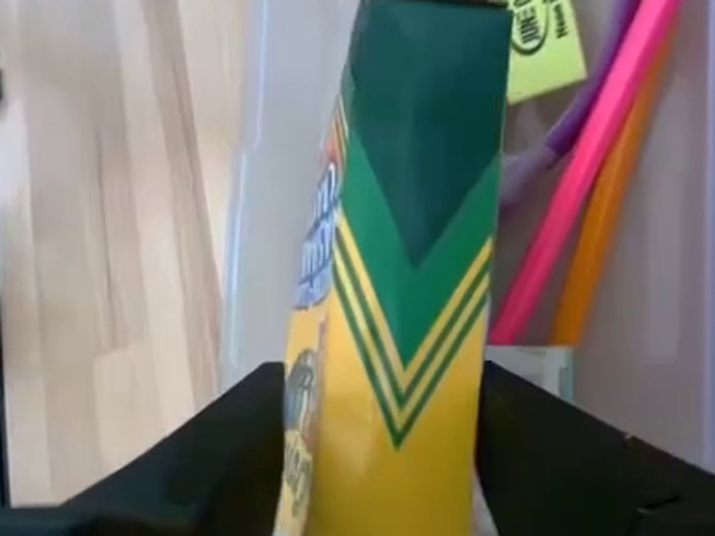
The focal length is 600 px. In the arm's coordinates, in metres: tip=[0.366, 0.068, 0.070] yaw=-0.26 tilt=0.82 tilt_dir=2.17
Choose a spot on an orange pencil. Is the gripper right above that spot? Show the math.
Orange pencil: at (588, 280)
Spot straight below the gripper: (519, 378)
Offset right in the image ~ 0.020 m
Offset up in the image ~ 0.025 m
Image right, in the arm's axes = (cos(yaw), sin(yaw)) = (cos(-0.26), sin(-0.26)) = (0.966, -0.257)
Image up, in the arm's axes = (-sin(yaw), cos(yaw)) = (0.257, 0.966)
Move = offset right * image right + offset up * image up = 0.020 * (0.966, -0.257) + 0.025 * (0.257, 0.966) = (0.026, 0.019) m
New position = tip + move = (0.366, 0.068) + (0.026, 0.019) = (0.392, 0.087) m
Distance to move = sqrt(0.026**2 + 0.019**2) = 0.032 m
Lined up (within 0.02 m)? 0.032 >= 0.02, so no
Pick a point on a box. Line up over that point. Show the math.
Box: at (398, 298)
Spot straight below the gripper: (519, 378)
Offset right in the image ~ 0.018 m (as if seen from straight overhead; perspective puts the point's pixel left of the landing spot)
Offset up in the image ~ 0.012 m
Image right, in the arm's axes = (cos(yaw), sin(yaw)) = (cos(-0.26), sin(-0.26)) = (0.966, -0.257)
Image up, in the arm's axes = (-sin(yaw), cos(yaw)) = (0.257, 0.966)
Move = offset right * image right + offset up * image up = 0.018 * (0.966, -0.257) + 0.012 * (0.257, 0.966) = (0.020, 0.007) m
New position = tip + move = (0.366, 0.068) + (0.020, 0.007) = (0.386, 0.075) m
Distance to move = sqrt(0.020**2 + 0.007**2) = 0.021 m
Lined up to begin with (within 0.02 m)? 0.021 >= 0.02, so no
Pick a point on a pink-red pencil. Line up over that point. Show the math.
Pink-red pencil: at (606, 132)
Spot straight below the gripper: (519, 378)
Offset right in the image ~ 0.028 m
Offset up in the image ~ 0.061 m
Image right, in the arm's axes = (cos(yaw), sin(yaw)) = (cos(-0.26), sin(-0.26)) = (0.966, -0.257)
Image up, in the arm's axes = (-sin(yaw), cos(yaw)) = (0.257, 0.966)
Move = offset right * image right + offset up * image up = 0.028 * (0.966, -0.257) + 0.061 * (0.257, 0.966) = (0.043, 0.052) m
New position = tip + move = (0.366, 0.068) + (0.043, 0.052) = (0.409, 0.120) m
Distance to move = sqrt(0.043**2 + 0.052**2) = 0.067 m
Lined up to begin with (within 0.02 m)? 0.067 >= 0.02, so no
